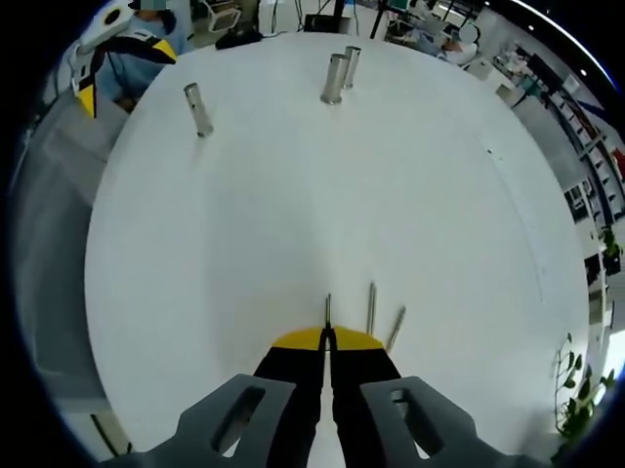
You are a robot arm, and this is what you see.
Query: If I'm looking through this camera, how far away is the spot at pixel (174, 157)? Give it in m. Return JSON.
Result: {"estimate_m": 0.162}
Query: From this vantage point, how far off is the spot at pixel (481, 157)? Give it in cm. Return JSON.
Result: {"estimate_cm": 23.1}
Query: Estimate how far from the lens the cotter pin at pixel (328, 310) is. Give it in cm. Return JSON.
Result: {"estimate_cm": 13.6}
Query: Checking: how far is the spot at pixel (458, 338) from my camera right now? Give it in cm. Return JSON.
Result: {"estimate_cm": 13.9}
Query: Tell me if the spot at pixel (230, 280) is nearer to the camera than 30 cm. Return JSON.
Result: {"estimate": true}
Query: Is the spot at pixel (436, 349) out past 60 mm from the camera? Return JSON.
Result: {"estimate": true}
